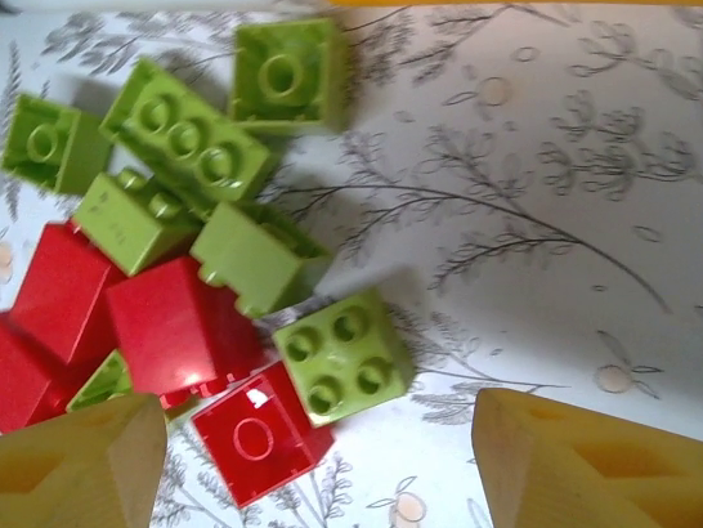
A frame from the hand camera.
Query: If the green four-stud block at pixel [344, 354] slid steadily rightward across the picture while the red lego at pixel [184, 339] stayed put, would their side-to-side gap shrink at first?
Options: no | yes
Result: no
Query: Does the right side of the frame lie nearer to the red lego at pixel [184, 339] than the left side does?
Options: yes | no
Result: no
